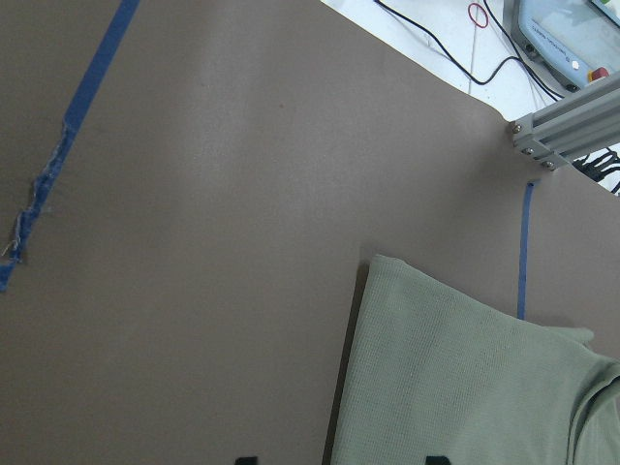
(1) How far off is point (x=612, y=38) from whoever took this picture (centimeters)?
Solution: 83.2 cm.
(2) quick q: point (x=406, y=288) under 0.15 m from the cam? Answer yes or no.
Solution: No.
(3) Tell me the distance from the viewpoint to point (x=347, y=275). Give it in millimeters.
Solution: 338 mm.
